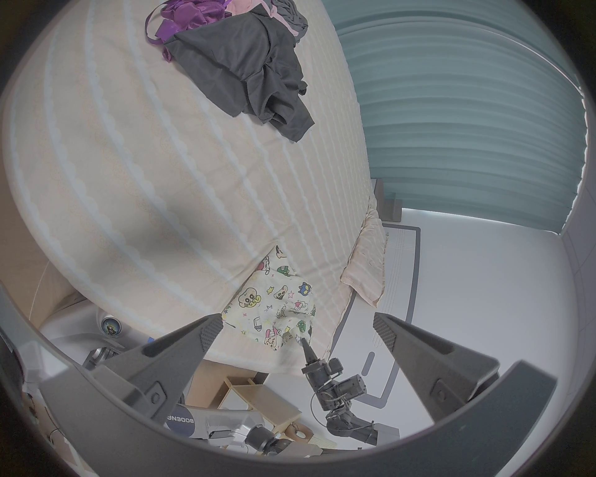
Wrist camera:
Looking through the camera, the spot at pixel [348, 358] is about 837 mm away.
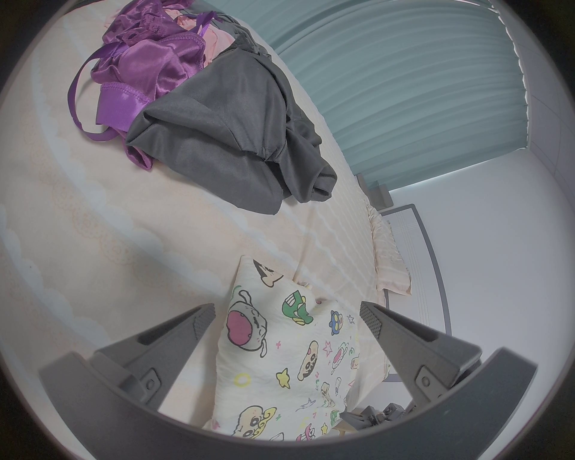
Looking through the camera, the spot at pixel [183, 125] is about 81 mm away.
